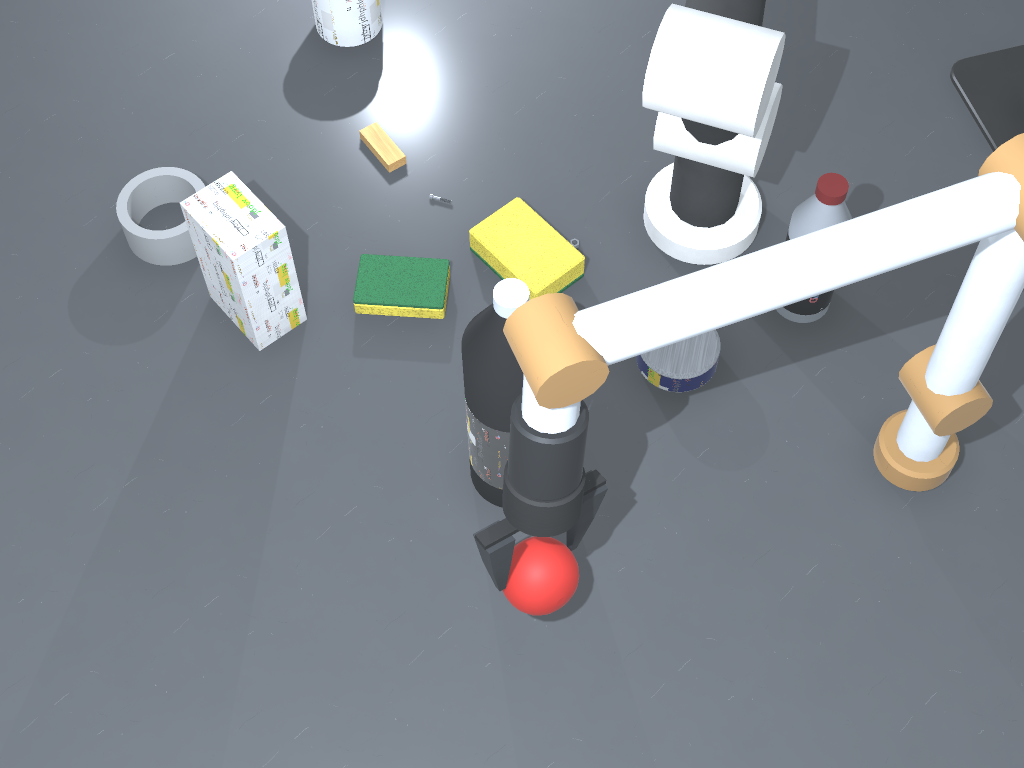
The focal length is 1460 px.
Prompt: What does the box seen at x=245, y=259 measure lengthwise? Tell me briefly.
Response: Approximately 0.18 m.

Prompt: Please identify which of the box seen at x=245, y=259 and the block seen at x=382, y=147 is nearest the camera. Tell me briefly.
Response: Pretty sure it's the box.

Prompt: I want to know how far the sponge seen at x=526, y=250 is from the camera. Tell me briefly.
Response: Somewhere near 1.56 m.

